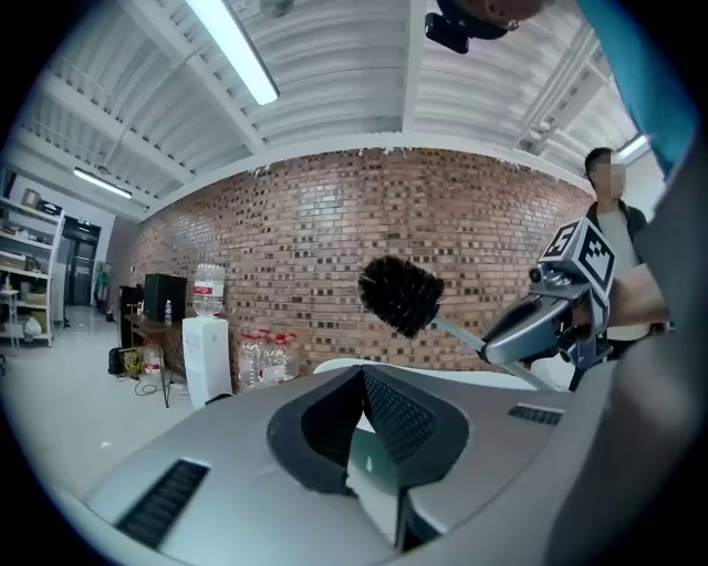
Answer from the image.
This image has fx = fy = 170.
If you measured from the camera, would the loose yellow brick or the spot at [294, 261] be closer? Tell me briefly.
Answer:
The camera can't see the loose yellow brick from here.
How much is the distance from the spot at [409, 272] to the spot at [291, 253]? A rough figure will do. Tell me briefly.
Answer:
Between the spot at [409, 272] and the spot at [291, 253], the distance is 1.31 meters.
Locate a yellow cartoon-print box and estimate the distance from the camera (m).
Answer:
There isn't a yellow cartoon-print box in this view.
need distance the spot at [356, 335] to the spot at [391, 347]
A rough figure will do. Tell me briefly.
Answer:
distance from the spot at [356, 335] to the spot at [391, 347] is roughly 0.27 meters
